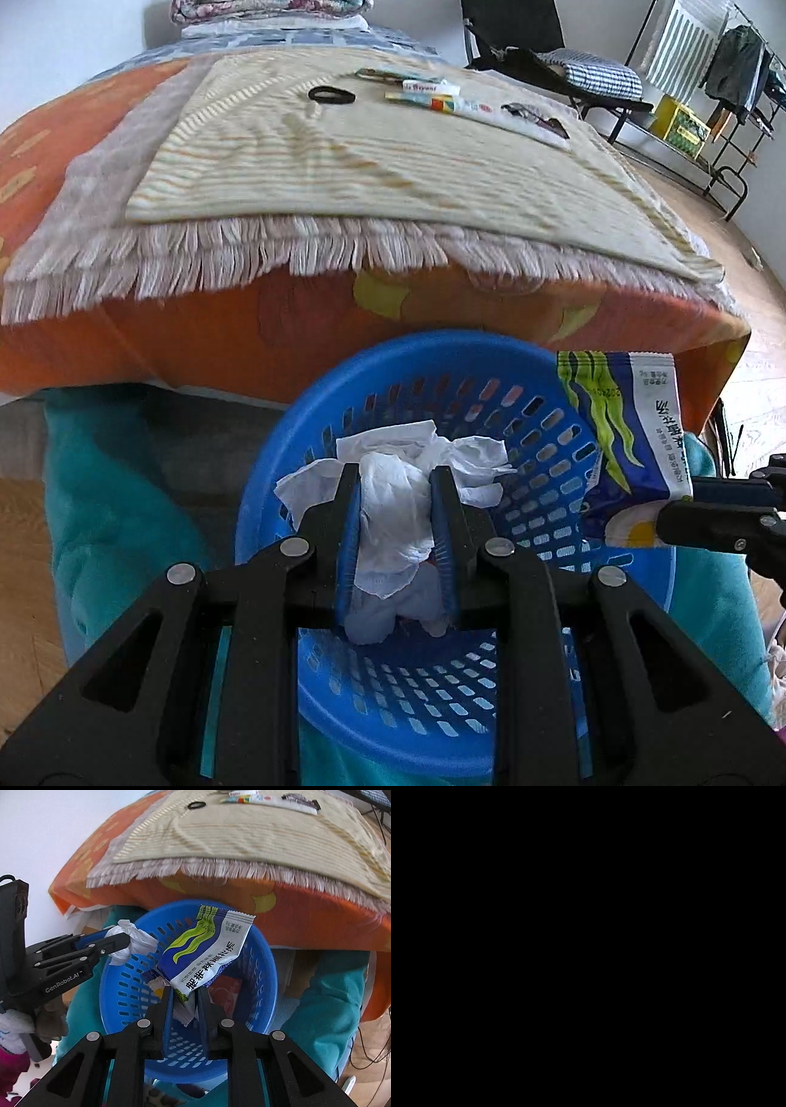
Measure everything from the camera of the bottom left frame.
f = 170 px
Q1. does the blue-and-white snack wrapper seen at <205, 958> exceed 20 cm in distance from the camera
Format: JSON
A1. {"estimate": false}

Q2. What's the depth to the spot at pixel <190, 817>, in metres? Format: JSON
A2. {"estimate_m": 0.25}

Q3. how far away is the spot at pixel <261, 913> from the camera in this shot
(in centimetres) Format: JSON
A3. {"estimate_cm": 21}

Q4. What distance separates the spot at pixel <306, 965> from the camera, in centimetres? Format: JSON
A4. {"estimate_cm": 37}

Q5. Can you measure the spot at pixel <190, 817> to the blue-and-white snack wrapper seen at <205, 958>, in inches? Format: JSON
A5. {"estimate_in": 11}

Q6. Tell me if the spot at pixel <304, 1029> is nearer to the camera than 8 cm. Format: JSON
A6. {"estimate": false}

